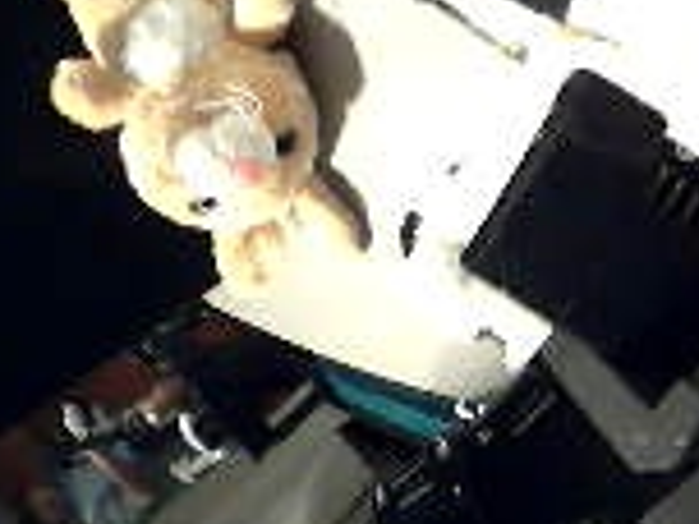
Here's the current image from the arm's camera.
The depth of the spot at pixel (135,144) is 11.0 cm.
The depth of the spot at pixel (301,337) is 32.5 cm.
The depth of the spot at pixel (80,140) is 17.2 cm.
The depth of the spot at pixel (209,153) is 10.5 cm.
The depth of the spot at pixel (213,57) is 10.6 cm.
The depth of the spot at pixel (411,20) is 9.1 cm.
